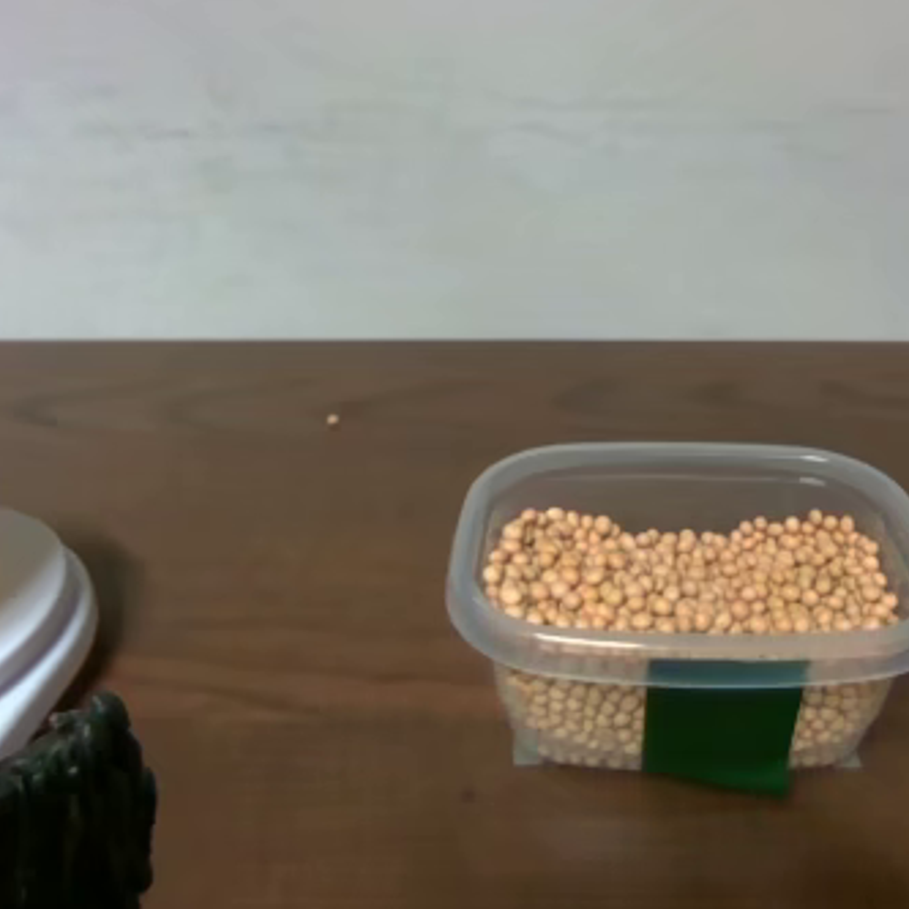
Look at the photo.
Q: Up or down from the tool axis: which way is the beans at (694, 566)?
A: Down
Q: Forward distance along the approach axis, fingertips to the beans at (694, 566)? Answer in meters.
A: 0.191 meters
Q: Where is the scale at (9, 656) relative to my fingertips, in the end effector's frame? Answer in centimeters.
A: Left: 18.8 centimeters / down: 10.5 centimeters / forward: 16.7 centimeters
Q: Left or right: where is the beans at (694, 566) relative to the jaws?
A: Right
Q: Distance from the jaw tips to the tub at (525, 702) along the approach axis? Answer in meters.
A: 0.149 meters
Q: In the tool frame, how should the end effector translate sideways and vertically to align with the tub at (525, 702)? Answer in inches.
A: Left: 0.6 inches / down: 4.2 inches
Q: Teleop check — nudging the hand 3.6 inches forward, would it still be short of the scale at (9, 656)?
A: Yes
